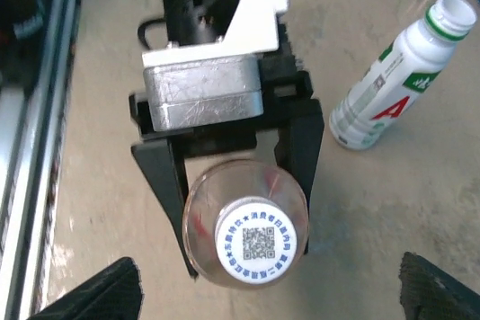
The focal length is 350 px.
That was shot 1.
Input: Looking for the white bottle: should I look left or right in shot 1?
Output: right
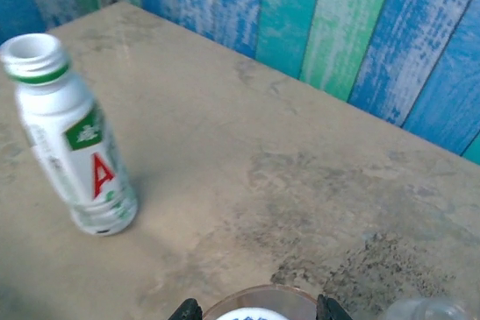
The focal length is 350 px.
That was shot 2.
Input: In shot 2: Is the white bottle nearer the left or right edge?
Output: left
